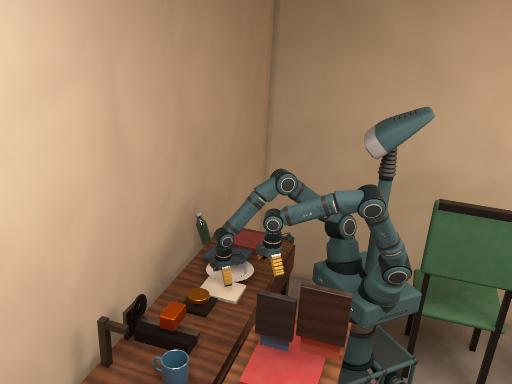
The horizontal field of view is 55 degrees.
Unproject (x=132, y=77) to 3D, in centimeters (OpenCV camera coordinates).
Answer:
(-43.2, -40.1, 170.2)

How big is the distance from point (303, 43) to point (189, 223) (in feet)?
4.847

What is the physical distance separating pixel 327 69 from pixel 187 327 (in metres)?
1.970

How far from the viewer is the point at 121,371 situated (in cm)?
164.7

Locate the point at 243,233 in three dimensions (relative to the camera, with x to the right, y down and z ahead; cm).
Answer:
(-6.5, 21.7, 254.7)

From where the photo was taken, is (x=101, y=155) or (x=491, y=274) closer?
(x=101, y=155)

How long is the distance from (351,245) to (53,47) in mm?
1405

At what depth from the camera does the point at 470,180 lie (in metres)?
3.112

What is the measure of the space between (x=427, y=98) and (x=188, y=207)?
65.86 inches

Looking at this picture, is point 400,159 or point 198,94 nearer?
point 198,94

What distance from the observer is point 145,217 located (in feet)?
6.446

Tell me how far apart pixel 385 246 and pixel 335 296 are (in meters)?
0.461

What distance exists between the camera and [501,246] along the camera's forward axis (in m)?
2.374

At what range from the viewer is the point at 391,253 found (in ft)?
5.821

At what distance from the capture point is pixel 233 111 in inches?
107.42

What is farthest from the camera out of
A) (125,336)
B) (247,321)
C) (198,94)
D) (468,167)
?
(468,167)

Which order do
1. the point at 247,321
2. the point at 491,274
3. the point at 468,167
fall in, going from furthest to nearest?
the point at 468,167 > the point at 491,274 > the point at 247,321

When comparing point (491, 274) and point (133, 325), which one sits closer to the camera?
point (133, 325)

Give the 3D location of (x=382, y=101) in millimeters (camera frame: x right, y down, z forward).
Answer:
(809, -579, 3111)

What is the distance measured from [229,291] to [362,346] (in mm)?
648

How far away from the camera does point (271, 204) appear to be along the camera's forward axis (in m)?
3.635

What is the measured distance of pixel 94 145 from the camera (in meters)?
1.561

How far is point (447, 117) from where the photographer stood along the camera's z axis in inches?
118.92
